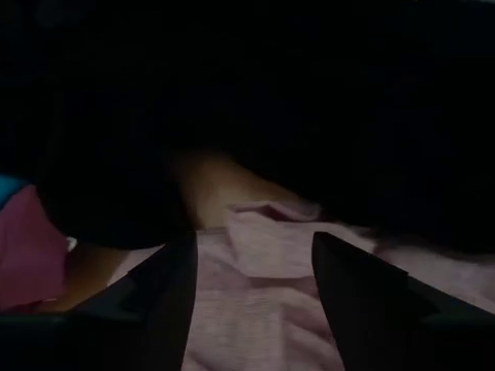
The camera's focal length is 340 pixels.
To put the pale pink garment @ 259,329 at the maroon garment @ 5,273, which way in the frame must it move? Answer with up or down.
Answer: Up
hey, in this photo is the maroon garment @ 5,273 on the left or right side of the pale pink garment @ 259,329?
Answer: Left
